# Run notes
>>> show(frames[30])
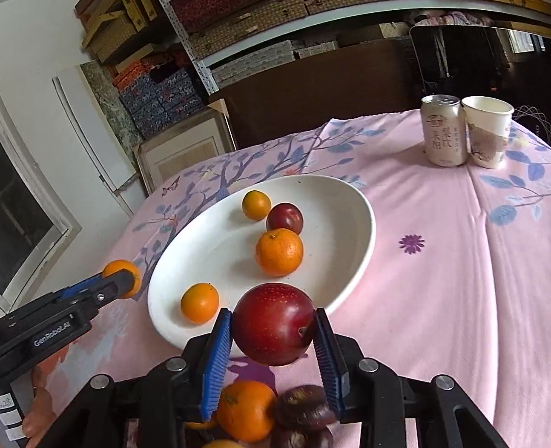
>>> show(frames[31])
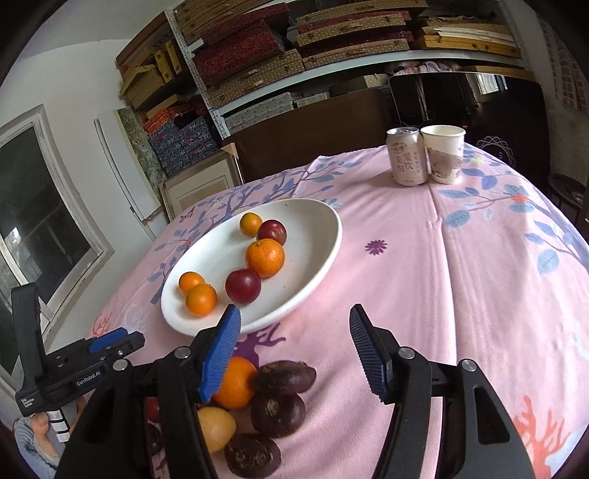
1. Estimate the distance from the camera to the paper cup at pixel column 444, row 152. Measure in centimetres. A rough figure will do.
approximately 26 centimeters
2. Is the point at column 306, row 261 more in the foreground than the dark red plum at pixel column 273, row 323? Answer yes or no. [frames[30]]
no
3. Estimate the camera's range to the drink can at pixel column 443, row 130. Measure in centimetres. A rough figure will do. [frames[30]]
approximately 27 centimeters
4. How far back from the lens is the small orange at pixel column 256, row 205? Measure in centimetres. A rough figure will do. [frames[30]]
approximately 33 centimeters
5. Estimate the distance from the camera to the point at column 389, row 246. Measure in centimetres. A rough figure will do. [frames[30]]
approximately 24 centimeters
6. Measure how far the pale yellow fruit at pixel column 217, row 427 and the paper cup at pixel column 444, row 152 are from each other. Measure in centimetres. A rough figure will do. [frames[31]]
approximately 41 centimeters
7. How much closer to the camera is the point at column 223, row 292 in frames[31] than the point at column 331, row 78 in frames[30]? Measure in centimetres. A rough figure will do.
66 centimeters
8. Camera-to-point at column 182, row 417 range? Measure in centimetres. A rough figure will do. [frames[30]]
approximately 6 centimeters
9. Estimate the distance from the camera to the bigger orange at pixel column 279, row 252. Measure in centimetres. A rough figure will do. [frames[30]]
approximately 23 centimeters
